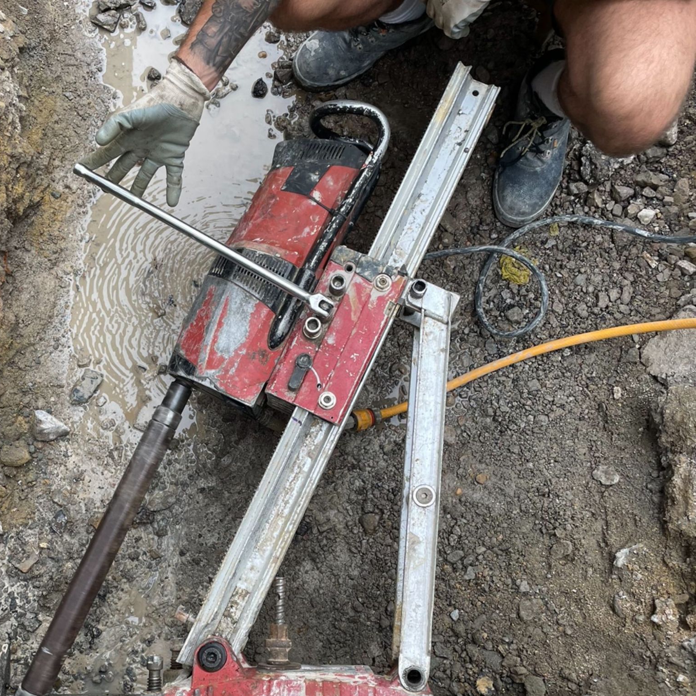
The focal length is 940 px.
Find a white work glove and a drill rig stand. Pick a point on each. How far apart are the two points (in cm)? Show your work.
White work glove: pixel (154, 131), depth: about 155.4 cm
Drill rig stand: pixel (306, 375), depth: about 153.1 cm
Offset across the image: about 47.6 cm
Depth offset = 155.4 - 153.1 = 2.3 cm
Straight-line distance = sqrt(offset across the image^2 + depth offset^2) = sqrt(47.6^2 + 2.3^2) = 47.7 cm
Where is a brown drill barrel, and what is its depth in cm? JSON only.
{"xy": [98, 556], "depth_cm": 161.9}
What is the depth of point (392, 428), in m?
1.90
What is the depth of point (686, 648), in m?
1.63
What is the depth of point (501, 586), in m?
1.79
